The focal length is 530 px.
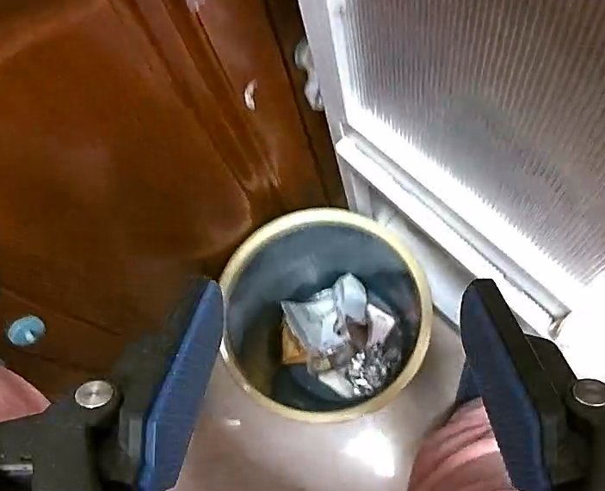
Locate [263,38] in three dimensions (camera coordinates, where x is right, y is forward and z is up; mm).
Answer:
(-38, 471, 193)

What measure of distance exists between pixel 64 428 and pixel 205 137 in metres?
0.477

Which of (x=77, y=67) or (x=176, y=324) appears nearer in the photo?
(x=176, y=324)

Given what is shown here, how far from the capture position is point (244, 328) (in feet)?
2.492

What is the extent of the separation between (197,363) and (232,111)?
460 millimetres

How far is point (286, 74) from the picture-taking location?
0.535 metres

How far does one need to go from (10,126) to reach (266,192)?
40.3 centimetres

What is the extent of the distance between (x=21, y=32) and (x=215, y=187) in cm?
34.5

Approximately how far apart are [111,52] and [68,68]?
0.037 meters

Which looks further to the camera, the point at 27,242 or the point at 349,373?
the point at 349,373

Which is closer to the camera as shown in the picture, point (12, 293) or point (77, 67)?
point (77, 67)

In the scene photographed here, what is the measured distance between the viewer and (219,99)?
49.4 centimetres

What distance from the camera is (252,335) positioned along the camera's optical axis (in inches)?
30.43

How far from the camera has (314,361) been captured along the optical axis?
77.7cm

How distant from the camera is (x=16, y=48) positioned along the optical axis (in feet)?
0.935

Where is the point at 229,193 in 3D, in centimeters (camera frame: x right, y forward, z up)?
(-8.9, 63.7, 6.2)

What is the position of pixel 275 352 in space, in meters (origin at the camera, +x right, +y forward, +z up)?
(-0.042, 0.808, -0.165)

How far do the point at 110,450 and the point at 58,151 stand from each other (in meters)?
0.366

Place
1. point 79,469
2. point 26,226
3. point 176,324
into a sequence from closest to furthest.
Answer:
point 79,469
point 176,324
point 26,226

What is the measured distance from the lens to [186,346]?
0.093m

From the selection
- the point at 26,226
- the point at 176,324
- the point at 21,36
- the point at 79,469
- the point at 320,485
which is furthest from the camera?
the point at 320,485

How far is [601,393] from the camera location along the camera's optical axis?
0.238 ft

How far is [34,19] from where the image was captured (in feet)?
0.920
